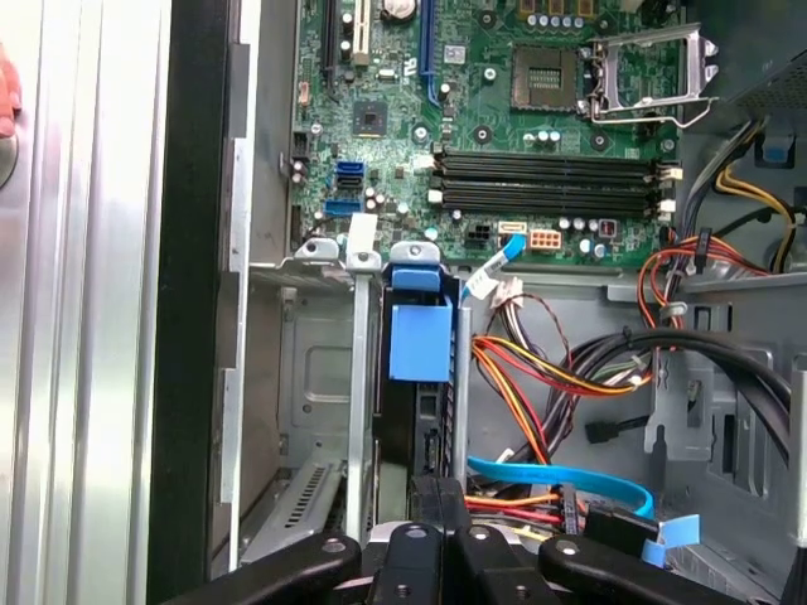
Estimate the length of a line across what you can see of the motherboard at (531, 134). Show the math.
Actual size ≈ 24.3 cm
Edge pixels: (293, 134), (676, 134)
Size in the image = 676 - 293 = 383 px
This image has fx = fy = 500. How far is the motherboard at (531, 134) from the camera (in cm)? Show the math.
Depth = focal length * actual size / size in the image = 500 * 24.3 / 383 = 31.7 cm
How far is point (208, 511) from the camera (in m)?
0.16
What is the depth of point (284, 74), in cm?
29.7
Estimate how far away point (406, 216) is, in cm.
31.5
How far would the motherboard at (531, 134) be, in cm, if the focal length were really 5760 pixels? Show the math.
Depth = focal length * actual size / size in the image = 5760 * 24.3 / 383 = 365.5 cm
